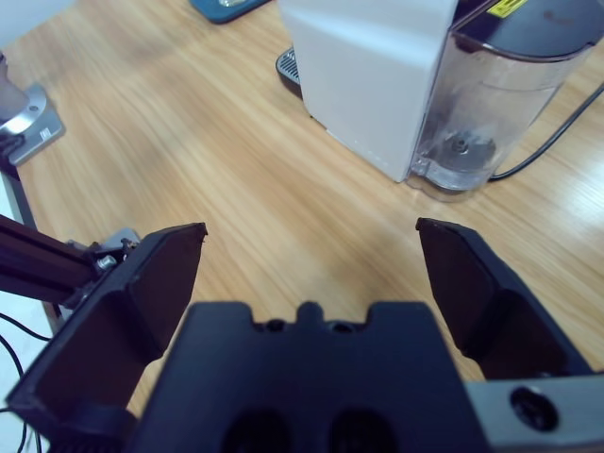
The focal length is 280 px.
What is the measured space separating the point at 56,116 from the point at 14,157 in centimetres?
9.2

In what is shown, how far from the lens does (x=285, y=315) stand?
0.28 metres

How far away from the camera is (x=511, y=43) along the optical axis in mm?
160

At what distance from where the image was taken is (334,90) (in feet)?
0.99

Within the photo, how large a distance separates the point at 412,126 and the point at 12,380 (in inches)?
19.22

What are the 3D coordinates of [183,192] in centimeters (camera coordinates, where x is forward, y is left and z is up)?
(36.2, 16.3, 6.0)

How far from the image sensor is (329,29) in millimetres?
246

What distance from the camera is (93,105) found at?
46.6 centimetres

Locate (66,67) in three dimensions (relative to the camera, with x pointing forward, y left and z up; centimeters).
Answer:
(53.1, 47.7, 33.7)

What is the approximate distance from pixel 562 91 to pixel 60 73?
2.744ft

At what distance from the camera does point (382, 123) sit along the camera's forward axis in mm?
272

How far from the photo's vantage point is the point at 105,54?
527 millimetres

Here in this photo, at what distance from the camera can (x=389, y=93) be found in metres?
0.24

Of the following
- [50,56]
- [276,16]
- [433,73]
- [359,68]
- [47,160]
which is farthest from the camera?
[50,56]

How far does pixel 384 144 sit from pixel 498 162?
0.11 m

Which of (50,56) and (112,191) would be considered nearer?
(112,191)

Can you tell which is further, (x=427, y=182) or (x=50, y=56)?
(x=50, y=56)

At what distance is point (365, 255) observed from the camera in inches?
11.60

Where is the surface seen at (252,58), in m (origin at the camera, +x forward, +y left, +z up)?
(0.456, 0.093, 0.296)

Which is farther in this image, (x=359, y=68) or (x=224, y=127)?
(x=224, y=127)

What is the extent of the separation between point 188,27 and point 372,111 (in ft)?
1.54

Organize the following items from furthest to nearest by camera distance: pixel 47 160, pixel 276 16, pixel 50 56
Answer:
pixel 50 56 → pixel 276 16 → pixel 47 160

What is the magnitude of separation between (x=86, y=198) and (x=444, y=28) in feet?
1.47
